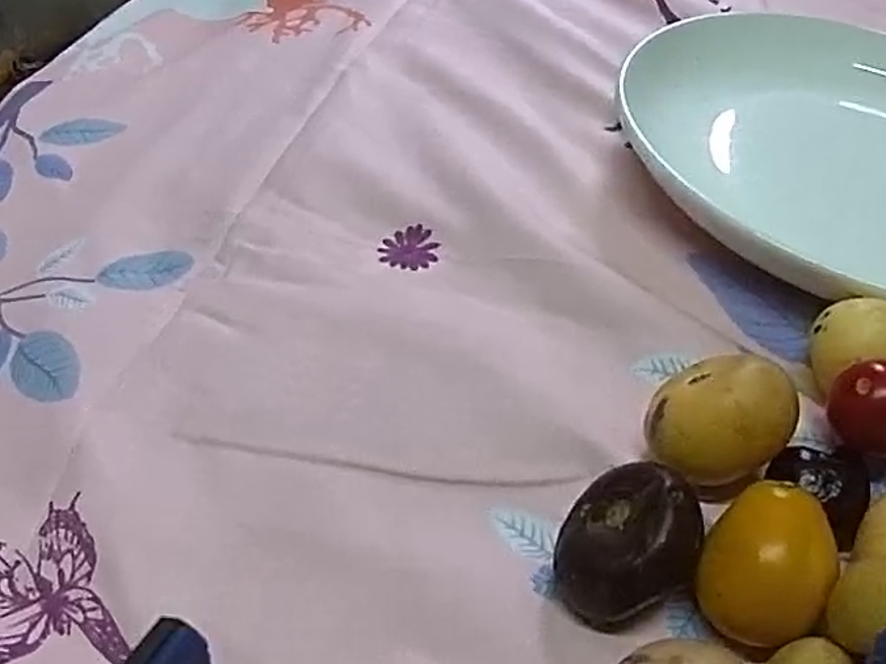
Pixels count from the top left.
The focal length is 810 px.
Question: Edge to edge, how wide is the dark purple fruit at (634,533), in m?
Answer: approximately 0.042m

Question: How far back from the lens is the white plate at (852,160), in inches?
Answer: approximately 14.5in

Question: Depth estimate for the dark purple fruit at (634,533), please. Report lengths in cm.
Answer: approximately 20.1cm

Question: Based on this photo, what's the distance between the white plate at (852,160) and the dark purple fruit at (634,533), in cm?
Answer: approximately 26.0cm

